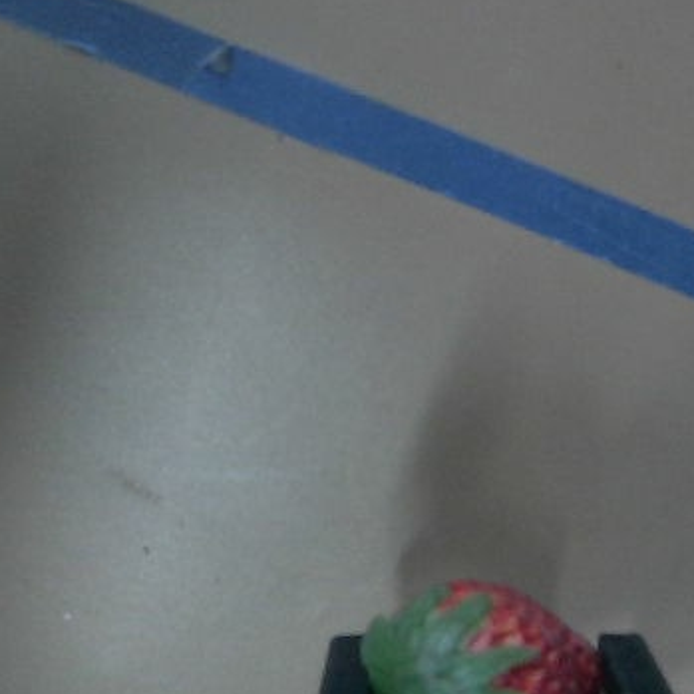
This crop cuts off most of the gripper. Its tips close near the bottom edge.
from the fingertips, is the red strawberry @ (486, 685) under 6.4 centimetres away Yep.
